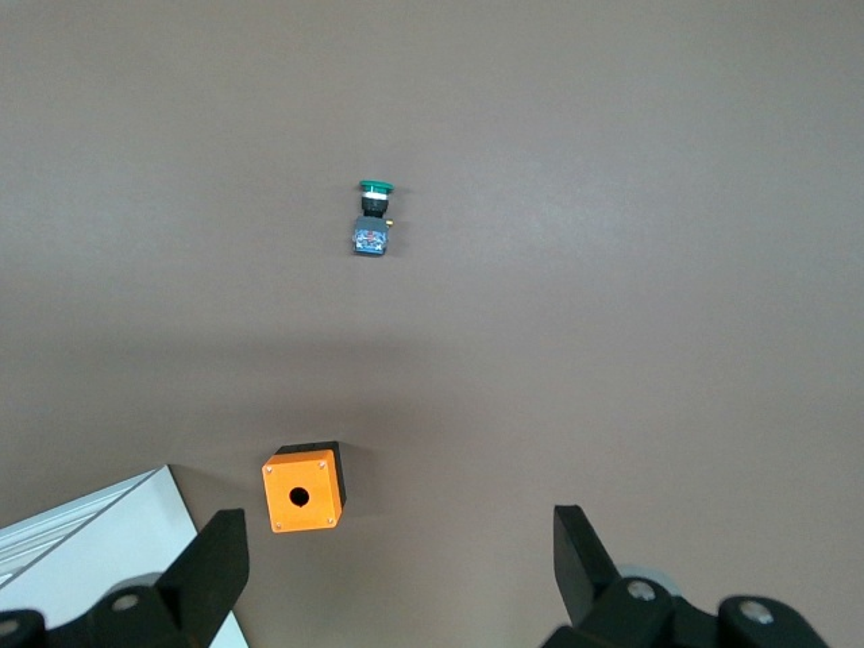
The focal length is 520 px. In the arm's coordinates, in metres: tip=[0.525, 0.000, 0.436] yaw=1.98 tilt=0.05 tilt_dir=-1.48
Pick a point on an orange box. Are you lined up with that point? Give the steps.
Orange box: pixel (304, 485)
Where the gripper would land: (441, 339)
Offset right in the image ≈ -0.149 m
Offset up in the image ≈ -0.151 m
Image right, in the arm's axes = (cos(yaw), sin(yaw)) = (cos(1.98), sin(1.98)) = (-0.398, 0.917)
Image up, in the arm's axes = (-sin(yaw), cos(yaw)) = (-0.917, -0.398)
Move = offset right × image right + offset up × image up = -0.149 × (-0.398, 0.917) + (-0.151) × (-0.917, -0.398) = (0.198, -0.077) m
Target = tip + move = (0.525, 0.000) + (0.198, -0.077) = (0.723, -0.077) m
Distance to move = √(0.198² + (-0.077)²) = 0.212 m
Lined up (within 0.02 m)? 0.212 ≥ 0.02, so no
